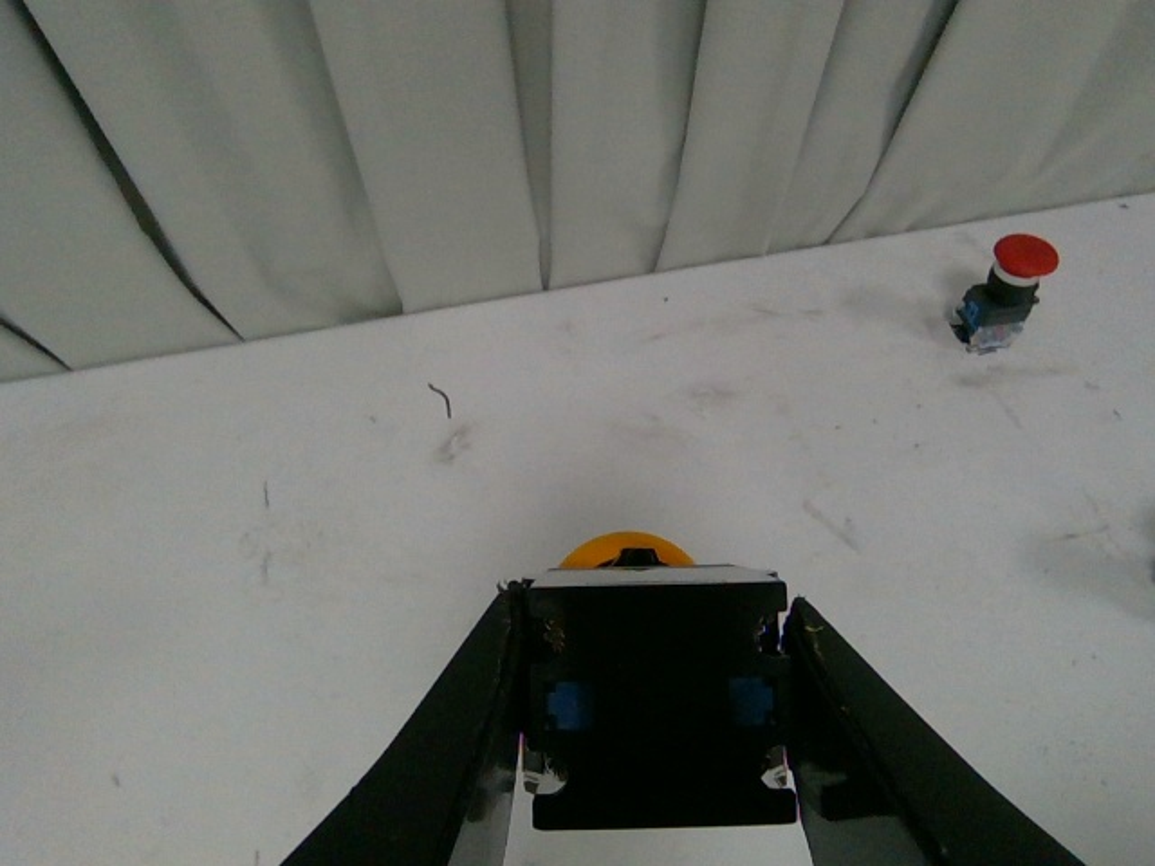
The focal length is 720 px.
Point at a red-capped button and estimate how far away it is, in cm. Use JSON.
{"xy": [1024, 257], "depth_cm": 44.7}
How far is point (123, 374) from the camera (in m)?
0.51
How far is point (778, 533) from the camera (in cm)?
42.4
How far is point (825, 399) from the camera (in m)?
0.48
